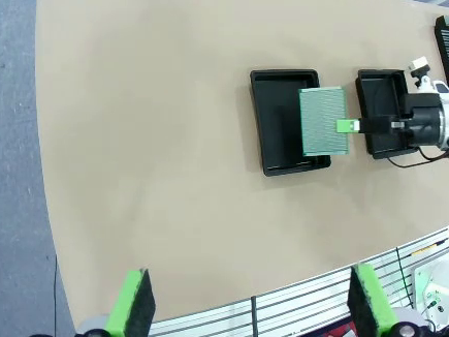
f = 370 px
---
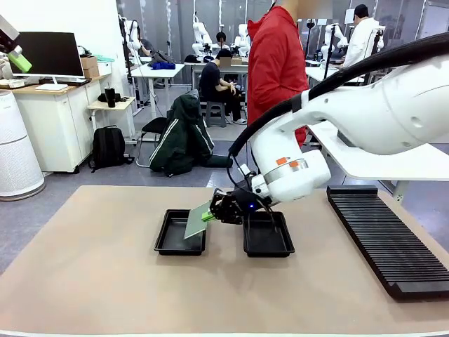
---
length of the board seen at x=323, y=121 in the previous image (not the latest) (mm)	117
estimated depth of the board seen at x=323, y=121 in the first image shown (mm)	637
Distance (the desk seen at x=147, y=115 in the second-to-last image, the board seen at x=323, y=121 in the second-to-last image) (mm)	299
